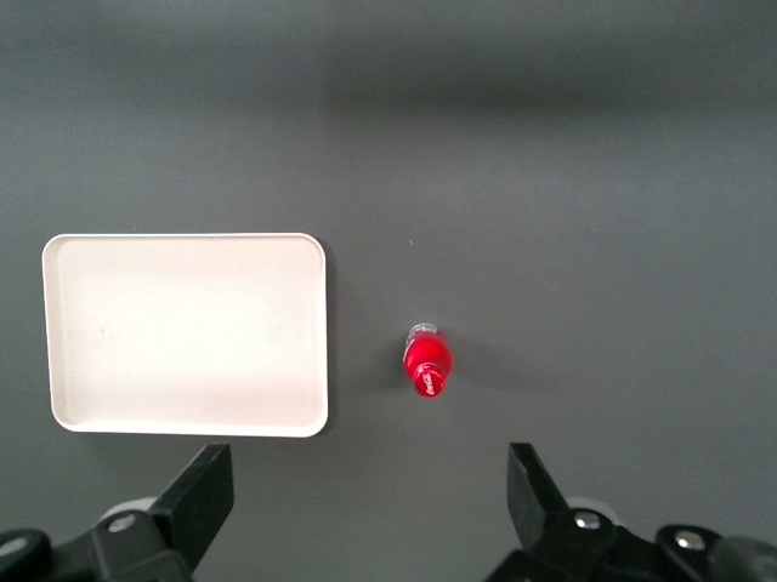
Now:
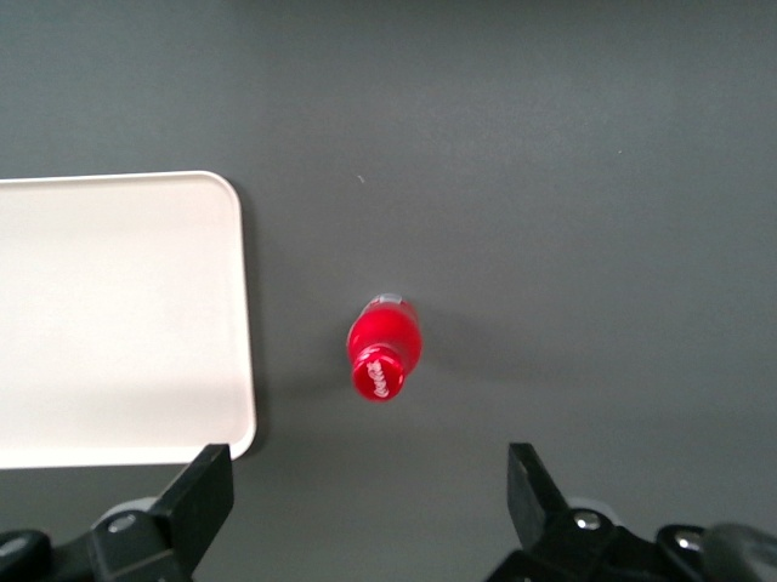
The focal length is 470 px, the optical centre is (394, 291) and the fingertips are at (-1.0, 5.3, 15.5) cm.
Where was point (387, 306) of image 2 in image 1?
[428, 334]
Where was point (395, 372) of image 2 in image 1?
[439, 381]
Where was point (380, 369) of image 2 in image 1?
[430, 378]
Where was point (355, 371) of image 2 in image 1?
[414, 380]
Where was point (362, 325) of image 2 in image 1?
[414, 348]
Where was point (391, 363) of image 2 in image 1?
[436, 374]
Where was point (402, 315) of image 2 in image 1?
[438, 341]
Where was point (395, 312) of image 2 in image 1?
[433, 339]
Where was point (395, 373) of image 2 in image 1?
[439, 381]
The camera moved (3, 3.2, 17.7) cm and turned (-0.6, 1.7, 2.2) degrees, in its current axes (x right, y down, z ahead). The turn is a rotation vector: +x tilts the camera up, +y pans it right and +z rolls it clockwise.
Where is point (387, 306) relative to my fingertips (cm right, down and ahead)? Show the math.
In image 1: (428, 334)
Lens distortion: small
Without the rotation = (428, 334) rotated by (0.6, -1.7, -2.2) degrees = (416, 328)
Disparity in x = 416 − 387 = 29 px
Pixels from centre = 416 − 394 = 22 px
Depth = (focal length × move right − pixels from centre × move ahead) / disparity = (470 × 3 − 22 × 17.7) / 29 = (1410 − 389.4) / 29 = 1020.6 / 29 = 35.2 cm
Right of the camera = (x − centre x) × depth / focal length = (387 − 394) × 35.2 / 470 = -0.5 cm
Down from the camera = (y − centre y) × depth / focal length = (306 − 291) × 35.2 / 470 = 1.1 cm
From the fingertips = (right, down, depth) − fingertips = (-0.5, 1.1, 35.2) − (-1.0, 5.3, 15.5) = (0.5, -4.2, 19.7) cm
If I closed now, would that point be between the fingertips? no
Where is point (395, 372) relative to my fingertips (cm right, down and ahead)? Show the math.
In image 1: (439, 381)
Lens distortion: small
Without the rotation = (439, 381) rotated by (0.6, -1.7, -2.2) degrees = (428, 374)
Disparity in x = 428 − 395 = 33 px
Pixels from centre = 428 − 394 = 34 px
Depth = (focal length × move right − pixels from centre × move ahead) / disparity = (470 × 3 − 34 × 17.7) / 33 = (1410 − 601.8) / 33 = 808.2 / 33 = 24.5 cm
Right of the camera = (x − centre x) × depth / focal length = (395 − 394) × 24.5 / 470 = 0.1 cm
Down from the camera = (y − centre y) × depth / focal length = (372 − 291) × 24.5 / 470 = 4.2 cm
From the fingertips = (right, down, depth) − fingertips = (0.1, 4.2, 24.5) − (-1.0, 5.3, 15.5) = (1.1, -1.1, 9.0) cm
If I closed now, would that point be between the fingertips? no
